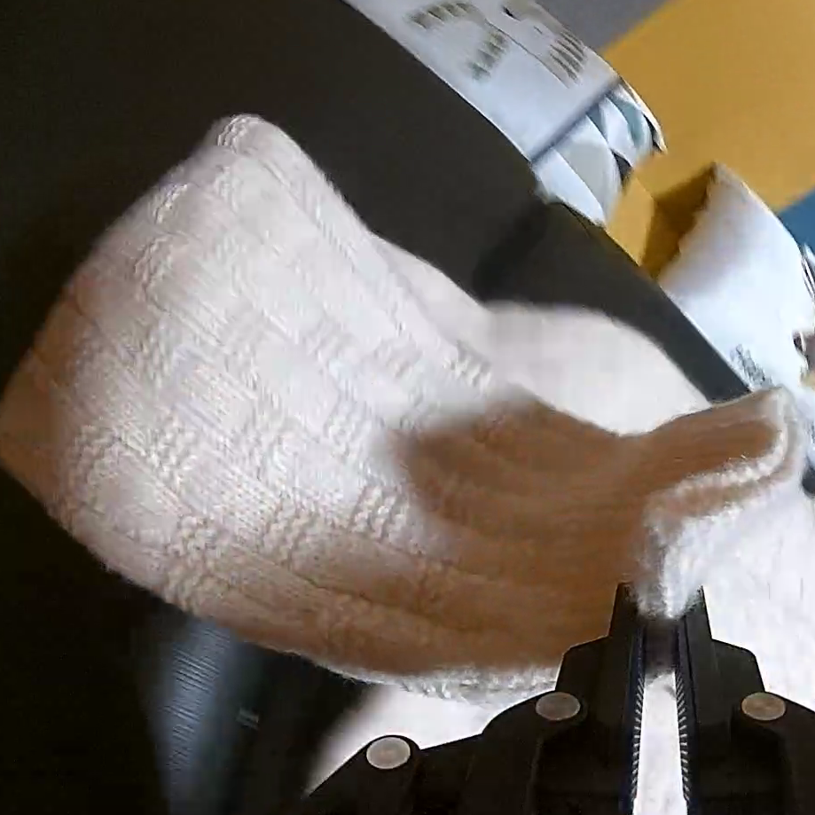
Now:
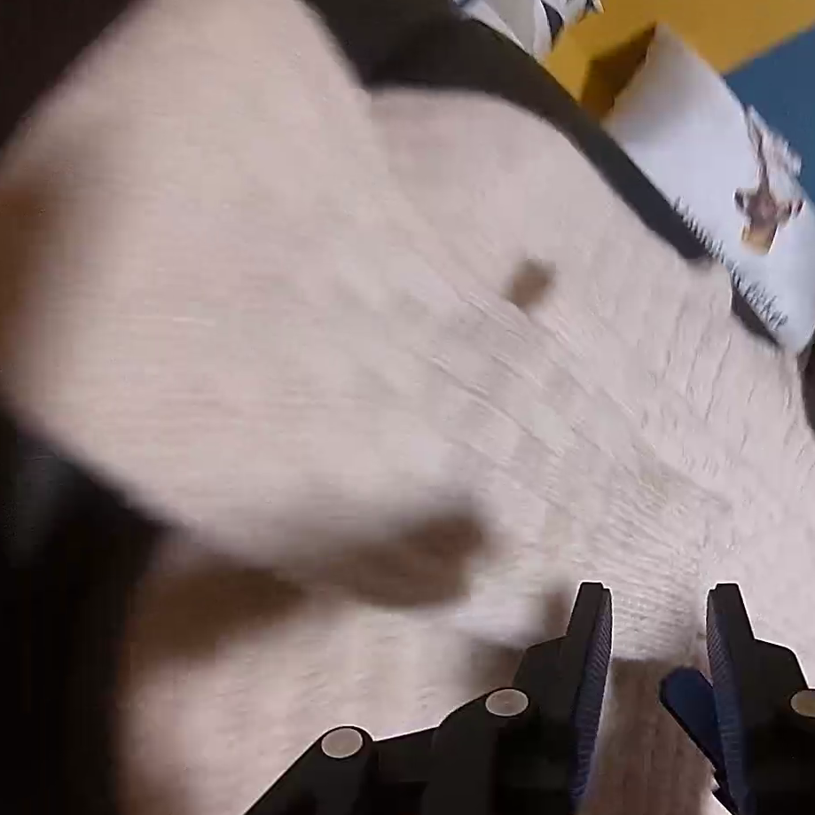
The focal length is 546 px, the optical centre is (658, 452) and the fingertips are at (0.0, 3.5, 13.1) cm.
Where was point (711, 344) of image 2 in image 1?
[775, 519]
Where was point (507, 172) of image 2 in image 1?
[612, 390]
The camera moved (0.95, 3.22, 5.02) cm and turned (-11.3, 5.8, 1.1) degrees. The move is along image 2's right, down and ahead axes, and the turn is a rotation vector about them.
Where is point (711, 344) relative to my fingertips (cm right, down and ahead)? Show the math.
Same point in image 1: (775, 519)
Lens distortion: small
Without the rotation = (775, 519) rotated by (11.3, -5.8, -1.1) degrees = (718, 409)
Disparity in y = 409 - 344 = 65 px
Pixels from centre = 409 - 452 = -43 px
Depth = (focal length * move down - pixels from centre * move ahead) / disparity = (546 * 3.22 - (-43) * 5.02) / 65 = (1758.12 - (-215.86)) / 65 = 1973.98 / 65 = 30.4 cm
Right of the camera: about 3.1 cm
Down from the camera: about -6.1 cm
Offset = (right, down, depth) - fingertips = (3.1, -6.1, 30.4) - (0.0, 3.5, 13.1) = (3.1, -9.6, 17.3) cm
Between the fingers? no
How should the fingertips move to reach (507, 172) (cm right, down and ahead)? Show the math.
Same point in image 1: (612, 390)
Lens distortion: too large to triangulate
Depth: about 18.9 cm
Right of the camera: about -5.9 cm
Down from the camera: about -11.0 cm
Offset = (right, down, depth) - fingertips = (-5.9, -11.0, 18.9) - (0.0, 3.5, 13.1) = (-5.9, -14.5, 5.8) cm
Between the fingers? no
